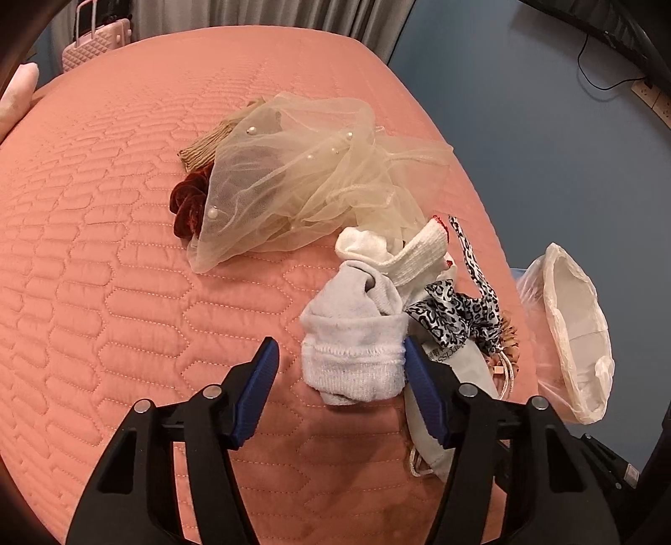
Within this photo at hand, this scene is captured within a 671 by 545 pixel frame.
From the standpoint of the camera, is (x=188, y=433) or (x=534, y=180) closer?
(x=188, y=433)

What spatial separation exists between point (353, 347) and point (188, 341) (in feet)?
0.306

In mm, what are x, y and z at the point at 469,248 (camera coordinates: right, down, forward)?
(83, -16, 151)

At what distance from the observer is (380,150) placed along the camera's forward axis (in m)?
0.164

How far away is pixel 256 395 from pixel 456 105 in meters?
1.258

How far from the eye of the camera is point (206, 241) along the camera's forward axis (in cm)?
12.5

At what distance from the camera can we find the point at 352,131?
15.1 centimetres

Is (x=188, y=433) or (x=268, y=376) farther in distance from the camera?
(x=268, y=376)

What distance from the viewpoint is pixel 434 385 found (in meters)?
0.079

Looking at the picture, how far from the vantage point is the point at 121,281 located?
125mm

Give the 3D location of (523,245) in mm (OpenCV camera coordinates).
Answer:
(581, -91, 665)

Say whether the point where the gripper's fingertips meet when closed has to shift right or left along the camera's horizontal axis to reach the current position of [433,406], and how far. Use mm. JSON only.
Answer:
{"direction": "right", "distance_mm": 31}

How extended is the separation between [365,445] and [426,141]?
1.134 ft

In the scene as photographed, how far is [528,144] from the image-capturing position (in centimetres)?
58.8

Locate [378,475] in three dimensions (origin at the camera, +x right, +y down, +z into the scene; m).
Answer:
(0.022, 0.115, 0.113)

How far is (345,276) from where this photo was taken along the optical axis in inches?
4.58

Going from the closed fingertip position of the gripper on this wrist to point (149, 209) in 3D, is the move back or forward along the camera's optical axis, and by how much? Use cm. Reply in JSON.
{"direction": "forward", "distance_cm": 2.3}

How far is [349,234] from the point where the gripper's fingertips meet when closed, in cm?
5.5

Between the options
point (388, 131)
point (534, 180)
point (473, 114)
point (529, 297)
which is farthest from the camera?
point (473, 114)

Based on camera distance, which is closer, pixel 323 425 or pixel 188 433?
pixel 188 433

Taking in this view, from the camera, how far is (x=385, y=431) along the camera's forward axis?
12.8 cm

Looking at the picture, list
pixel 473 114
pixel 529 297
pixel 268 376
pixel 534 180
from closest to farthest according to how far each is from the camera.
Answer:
pixel 268 376 < pixel 529 297 < pixel 534 180 < pixel 473 114

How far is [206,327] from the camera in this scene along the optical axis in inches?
5.19

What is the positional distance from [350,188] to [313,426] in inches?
5.25

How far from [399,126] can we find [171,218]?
29.9 cm

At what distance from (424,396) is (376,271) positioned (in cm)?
6.0

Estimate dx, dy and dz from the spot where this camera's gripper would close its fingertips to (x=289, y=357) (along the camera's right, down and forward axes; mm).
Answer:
(-28, 12, 6)
